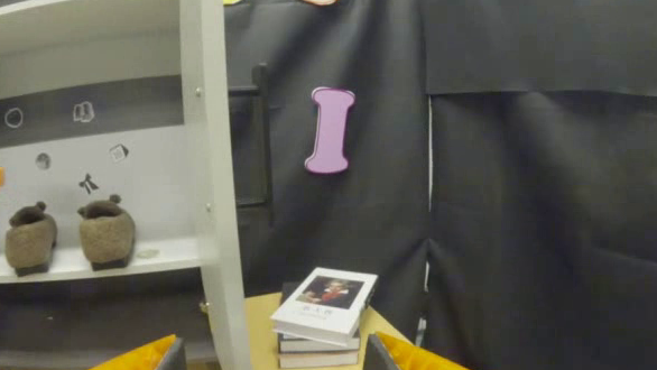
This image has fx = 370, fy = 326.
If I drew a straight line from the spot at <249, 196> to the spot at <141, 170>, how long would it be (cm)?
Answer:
41.9 centimeters.
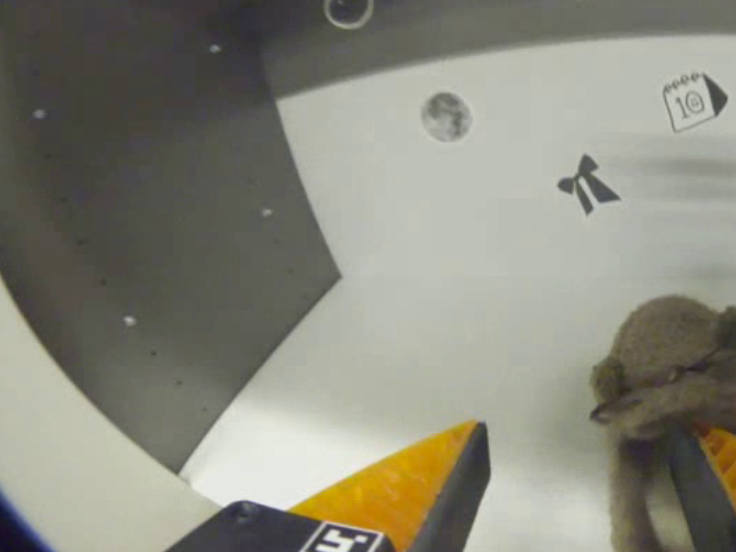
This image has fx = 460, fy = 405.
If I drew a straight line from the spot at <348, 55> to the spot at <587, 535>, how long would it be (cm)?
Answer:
36.5 centimeters.
